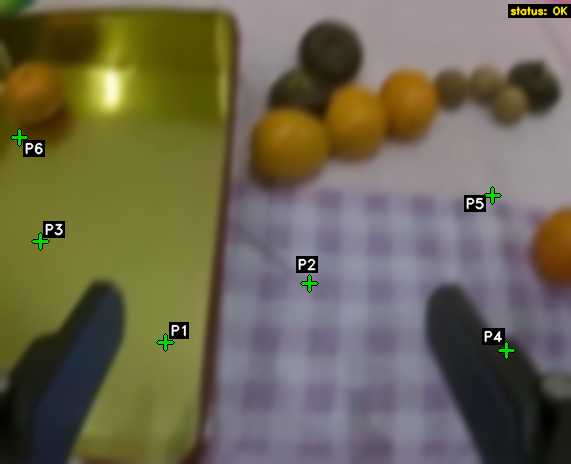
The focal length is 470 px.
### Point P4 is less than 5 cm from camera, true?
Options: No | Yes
No

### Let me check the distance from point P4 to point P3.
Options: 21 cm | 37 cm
21 cm

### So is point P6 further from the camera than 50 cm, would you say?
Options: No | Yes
No

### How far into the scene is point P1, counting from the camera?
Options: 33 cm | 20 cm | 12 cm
20 cm

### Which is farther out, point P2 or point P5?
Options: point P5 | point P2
point P5

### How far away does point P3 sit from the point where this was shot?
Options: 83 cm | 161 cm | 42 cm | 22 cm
22 cm

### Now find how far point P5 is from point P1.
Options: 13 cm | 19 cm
19 cm

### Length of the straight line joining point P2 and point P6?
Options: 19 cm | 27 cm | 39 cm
19 cm

